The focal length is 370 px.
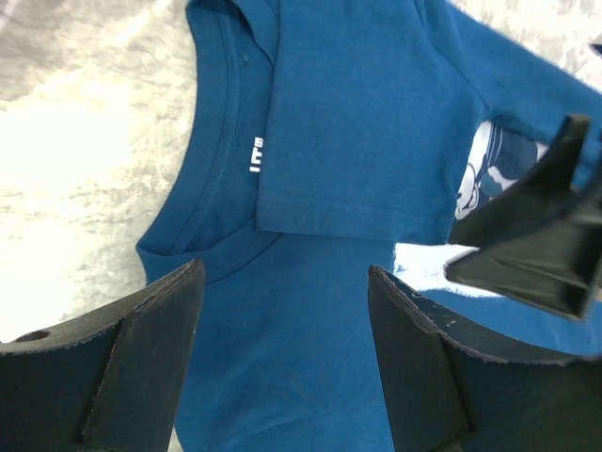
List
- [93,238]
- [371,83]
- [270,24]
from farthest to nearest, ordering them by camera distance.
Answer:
[371,83]
[270,24]
[93,238]

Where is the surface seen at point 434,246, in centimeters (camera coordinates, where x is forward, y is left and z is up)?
(31.0, -11.3, -1.5)

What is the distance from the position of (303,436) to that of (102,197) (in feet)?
0.668

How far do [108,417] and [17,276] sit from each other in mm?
151

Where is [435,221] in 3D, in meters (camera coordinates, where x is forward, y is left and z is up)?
(0.303, -0.111, 0.005)

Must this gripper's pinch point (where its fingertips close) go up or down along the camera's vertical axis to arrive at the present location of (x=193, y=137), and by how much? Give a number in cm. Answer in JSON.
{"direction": "up", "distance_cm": 7.1}

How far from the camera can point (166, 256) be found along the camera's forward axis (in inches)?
8.30

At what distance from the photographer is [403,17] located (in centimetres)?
26.1

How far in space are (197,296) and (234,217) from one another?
9.6cm

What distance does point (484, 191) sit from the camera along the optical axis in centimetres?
33.2

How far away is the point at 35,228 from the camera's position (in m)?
0.187

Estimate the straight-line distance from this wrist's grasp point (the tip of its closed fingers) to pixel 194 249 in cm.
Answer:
9.1

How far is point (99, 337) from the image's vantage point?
75 millimetres

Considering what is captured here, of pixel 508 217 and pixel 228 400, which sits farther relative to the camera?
pixel 508 217

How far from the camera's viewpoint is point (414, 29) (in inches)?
10.48

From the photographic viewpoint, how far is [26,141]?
7.17 inches

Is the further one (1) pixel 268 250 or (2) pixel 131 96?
(1) pixel 268 250

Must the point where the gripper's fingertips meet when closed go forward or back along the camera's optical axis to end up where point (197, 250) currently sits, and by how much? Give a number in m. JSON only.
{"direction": "forward", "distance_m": 0.071}

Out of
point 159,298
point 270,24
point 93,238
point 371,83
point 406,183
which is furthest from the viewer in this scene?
point 406,183

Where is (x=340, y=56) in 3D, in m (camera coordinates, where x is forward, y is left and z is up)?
(0.246, -0.027, 0.116)

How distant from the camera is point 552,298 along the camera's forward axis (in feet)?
0.734

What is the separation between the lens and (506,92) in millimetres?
322

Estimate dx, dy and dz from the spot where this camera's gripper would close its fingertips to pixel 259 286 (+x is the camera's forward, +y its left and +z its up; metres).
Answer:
(0.090, 0.020, -0.020)

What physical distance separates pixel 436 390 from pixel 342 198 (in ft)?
0.637

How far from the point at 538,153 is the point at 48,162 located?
0.410 meters

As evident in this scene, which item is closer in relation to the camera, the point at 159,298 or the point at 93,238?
the point at 159,298

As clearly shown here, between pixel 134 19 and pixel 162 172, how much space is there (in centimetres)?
8.3
